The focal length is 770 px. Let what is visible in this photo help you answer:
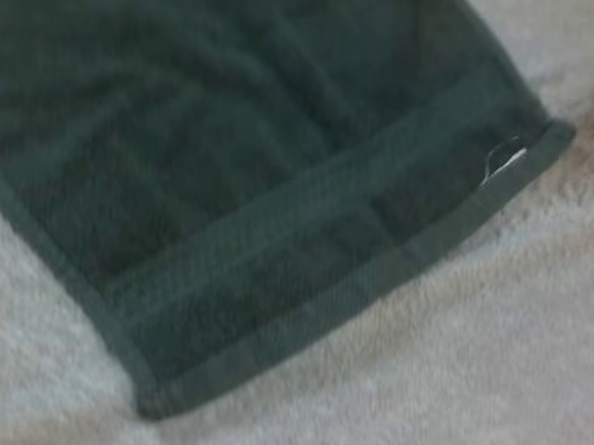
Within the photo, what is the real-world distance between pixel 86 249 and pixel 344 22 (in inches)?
6.76

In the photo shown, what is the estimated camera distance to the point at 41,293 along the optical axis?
29.7cm

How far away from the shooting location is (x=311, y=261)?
1.106ft

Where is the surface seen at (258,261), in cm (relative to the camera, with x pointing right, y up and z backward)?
(-1.6, -1.7, -32.7)

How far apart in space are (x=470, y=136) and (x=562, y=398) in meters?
0.14

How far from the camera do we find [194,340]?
303 millimetres

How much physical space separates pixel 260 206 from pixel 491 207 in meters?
0.12

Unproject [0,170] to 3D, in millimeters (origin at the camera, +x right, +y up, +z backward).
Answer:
(-115, 20, -300)

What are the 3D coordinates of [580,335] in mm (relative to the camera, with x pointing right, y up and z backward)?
(142, -57, -393)

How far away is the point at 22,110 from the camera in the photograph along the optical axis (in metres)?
0.31

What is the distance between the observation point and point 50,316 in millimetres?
295

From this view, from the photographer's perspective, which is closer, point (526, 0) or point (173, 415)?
point (173, 415)

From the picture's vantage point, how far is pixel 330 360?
0.33 meters

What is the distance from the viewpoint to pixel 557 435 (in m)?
0.36

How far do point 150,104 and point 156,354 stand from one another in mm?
108

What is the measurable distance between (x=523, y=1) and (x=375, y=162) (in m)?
0.16

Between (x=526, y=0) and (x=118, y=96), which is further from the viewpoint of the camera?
(x=526, y=0)

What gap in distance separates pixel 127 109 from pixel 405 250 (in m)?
0.14

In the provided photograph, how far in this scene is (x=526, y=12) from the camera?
44.9 centimetres

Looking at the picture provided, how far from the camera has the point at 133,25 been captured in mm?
338

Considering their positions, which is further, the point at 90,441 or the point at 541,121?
the point at 541,121
